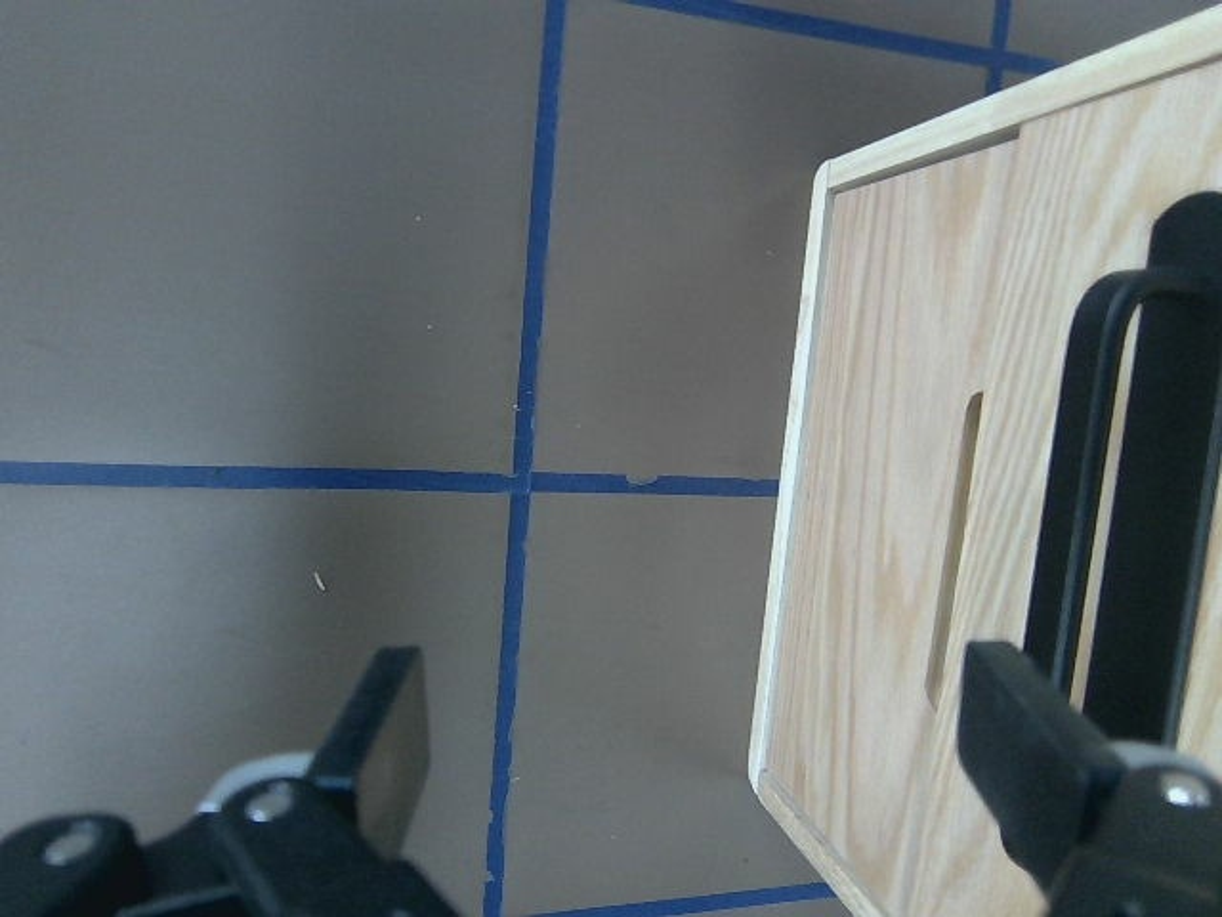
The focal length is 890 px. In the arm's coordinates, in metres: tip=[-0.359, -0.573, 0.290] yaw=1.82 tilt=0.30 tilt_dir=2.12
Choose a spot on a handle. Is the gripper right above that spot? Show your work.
Handle: pixel (1169, 447)
Where the gripper would land: (497, 471)
Error right in the image ~ 0.141 m
Error up in the image ~ 0.030 m
Image right, in the arm's axes = (cos(yaw), sin(yaw)) = (cos(1.82), sin(1.82)) = (-0.247, 0.969)
Image up, in the arm's axes = (-sin(yaw), cos(yaw)) = (-0.969, -0.247)
Move = error right * image right + error up * image up = 0.141 * (-0.247, 0.969) + 0.030 * (-0.969, -0.247) = (-0.064, 0.129) m
Target = tip + move = (-0.359, -0.573) + (-0.064, 0.129) = (-0.423, -0.444) m
Length of the move = sqrt((-0.064)**2 + 0.129**2) = 0.144 m
Lined up (within 0.02 m)? 0.144 >= 0.02, so no
